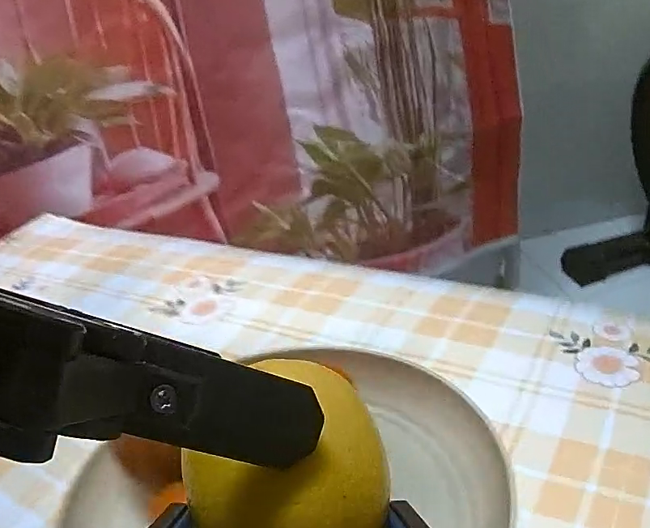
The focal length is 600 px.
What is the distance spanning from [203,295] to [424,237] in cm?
57.6

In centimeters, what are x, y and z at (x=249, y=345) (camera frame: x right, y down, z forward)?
(-4.7, 5.0, 37.3)

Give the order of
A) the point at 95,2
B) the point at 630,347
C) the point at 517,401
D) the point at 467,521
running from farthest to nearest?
the point at 95,2
the point at 630,347
the point at 517,401
the point at 467,521

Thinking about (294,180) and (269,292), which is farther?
(294,180)

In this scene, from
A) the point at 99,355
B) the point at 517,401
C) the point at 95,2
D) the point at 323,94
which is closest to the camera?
the point at 99,355

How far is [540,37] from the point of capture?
47.35 inches

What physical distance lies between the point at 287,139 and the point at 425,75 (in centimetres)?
22.7

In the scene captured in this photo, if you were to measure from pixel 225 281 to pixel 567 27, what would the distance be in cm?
112.2

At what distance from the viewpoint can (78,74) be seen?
65.8 cm

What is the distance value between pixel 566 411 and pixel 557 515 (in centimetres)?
6.7

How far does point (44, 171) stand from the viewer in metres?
0.68

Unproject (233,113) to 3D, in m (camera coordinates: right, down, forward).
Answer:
(-0.116, -0.199, 0.770)

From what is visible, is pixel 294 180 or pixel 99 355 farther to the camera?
pixel 294 180

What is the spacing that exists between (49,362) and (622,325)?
35.0 centimetres

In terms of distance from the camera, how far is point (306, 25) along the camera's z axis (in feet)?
2.49

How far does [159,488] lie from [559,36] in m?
1.29

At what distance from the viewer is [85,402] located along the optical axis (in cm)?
8.1

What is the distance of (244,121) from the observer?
78.2 cm

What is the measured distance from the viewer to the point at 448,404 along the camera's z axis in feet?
0.88

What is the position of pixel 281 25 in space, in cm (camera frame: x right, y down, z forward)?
(-5.2, -31.4, 74.5)

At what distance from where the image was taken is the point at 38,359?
6.8cm

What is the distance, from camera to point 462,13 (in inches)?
32.74
